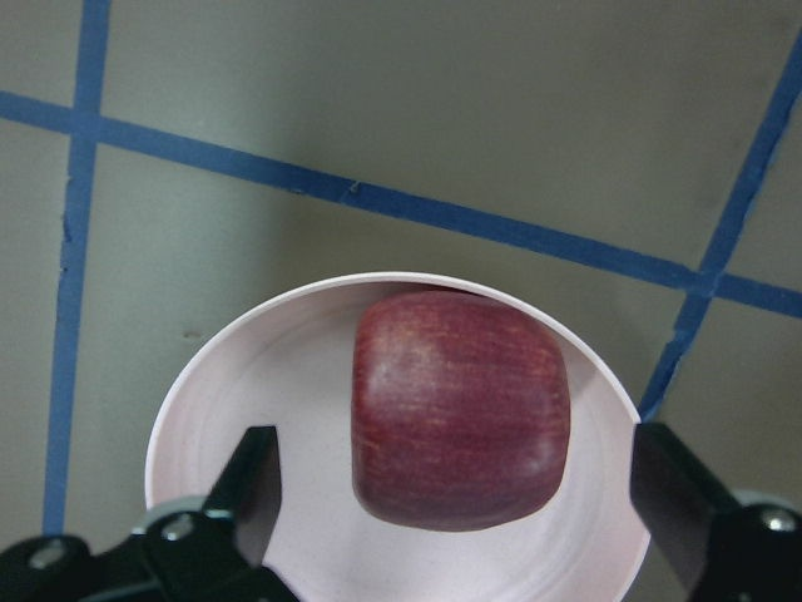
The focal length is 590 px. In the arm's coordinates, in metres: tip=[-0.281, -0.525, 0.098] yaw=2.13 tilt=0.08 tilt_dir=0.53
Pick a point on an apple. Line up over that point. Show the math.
Apple: at (460, 401)
Where the gripper would land: (453, 441)
Gap right in the image ≈ 0.002 m
Gap up in the image ≈ 0.009 m
Image right, in the arm's axes = (cos(yaw), sin(yaw)) = (cos(2.13), sin(2.13)) = (-0.531, 0.848)
Image up, in the arm's axes = (-sin(yaw), cos(yaw)) = (-0.848, -0.531)
Move = gap right * image right + gap up * image up = 0.002 * (-0.531, 0.848) + 0.009 * (-0.848, -0.531) = (-0.009, -0.003) m
Target = tip + move = (-0.281, -0.525) + (-0.009, -0.003) = (-0.290, -0.528) m
Distance to move = sqrt((-0.009)^2 + (-0.003)^2) = 0.009 m
Lined up to begin with (within 0.02 m)? 0.009 < 0.02, so yes
